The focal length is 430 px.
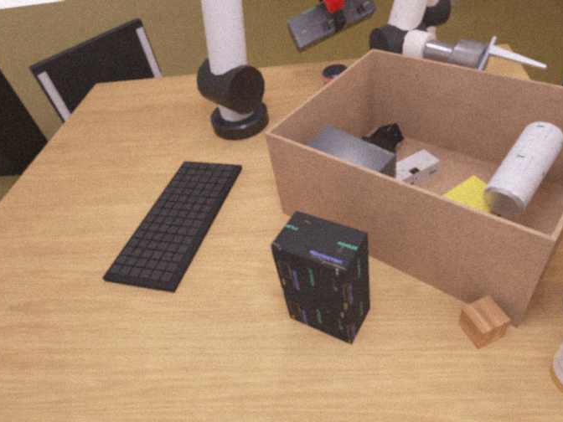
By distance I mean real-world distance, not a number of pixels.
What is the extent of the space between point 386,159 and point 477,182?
0.133 m

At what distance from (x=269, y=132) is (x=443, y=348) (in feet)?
1.251

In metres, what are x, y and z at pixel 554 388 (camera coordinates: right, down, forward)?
(0.313, 0.203, 0.475)

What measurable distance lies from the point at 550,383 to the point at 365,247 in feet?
0.873

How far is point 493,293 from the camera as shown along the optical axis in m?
0.520

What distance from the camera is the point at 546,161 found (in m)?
0.531

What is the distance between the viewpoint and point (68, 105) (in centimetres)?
151.7

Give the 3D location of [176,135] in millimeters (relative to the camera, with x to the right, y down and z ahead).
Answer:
(-242, -175, 993)

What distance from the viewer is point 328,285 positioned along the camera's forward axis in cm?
48.0

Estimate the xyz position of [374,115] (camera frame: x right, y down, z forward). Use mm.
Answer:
(190, -197, 864)

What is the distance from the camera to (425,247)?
55.3 cm

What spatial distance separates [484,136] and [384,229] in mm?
296

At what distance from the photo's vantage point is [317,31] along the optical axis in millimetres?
1022

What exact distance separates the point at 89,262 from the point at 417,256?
1.785 ft

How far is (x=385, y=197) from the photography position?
54.3 cm

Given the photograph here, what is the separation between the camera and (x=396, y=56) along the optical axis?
0.745 m

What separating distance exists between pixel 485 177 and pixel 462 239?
0.931 feet

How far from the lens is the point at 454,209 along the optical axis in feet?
1.567
